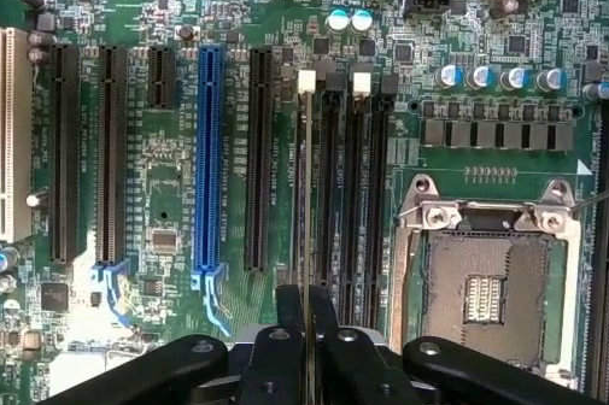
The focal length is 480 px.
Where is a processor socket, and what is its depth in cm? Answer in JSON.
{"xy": [484, 281], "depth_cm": 19.6}
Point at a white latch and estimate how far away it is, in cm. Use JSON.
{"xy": [306, 82], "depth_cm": 17.9}
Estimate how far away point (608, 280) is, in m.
0.19
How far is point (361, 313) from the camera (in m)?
0.20
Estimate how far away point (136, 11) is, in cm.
19.8
